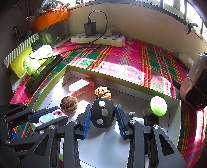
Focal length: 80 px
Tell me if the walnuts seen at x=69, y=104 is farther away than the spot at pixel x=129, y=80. Nope.
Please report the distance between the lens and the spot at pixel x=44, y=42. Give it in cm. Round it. About 31 centimetres.
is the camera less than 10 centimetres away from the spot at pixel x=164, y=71 Nope.
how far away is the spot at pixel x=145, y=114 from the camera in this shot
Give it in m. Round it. About 0.12 metres.
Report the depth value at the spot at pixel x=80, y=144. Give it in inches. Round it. About 4 inches.
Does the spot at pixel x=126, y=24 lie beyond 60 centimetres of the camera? Nope.
